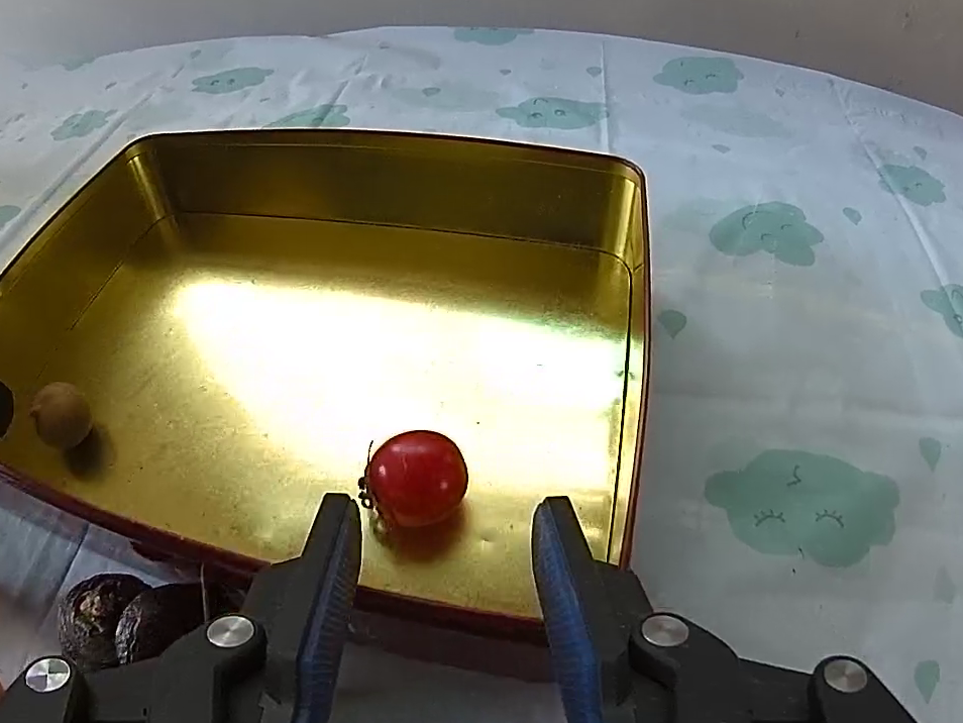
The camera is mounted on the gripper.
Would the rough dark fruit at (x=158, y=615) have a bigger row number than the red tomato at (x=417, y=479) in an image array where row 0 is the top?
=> Yes.
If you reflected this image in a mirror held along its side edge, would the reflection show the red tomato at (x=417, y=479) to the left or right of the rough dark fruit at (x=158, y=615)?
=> Left.
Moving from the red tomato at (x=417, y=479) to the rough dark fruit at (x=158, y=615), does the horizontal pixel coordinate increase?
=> No.
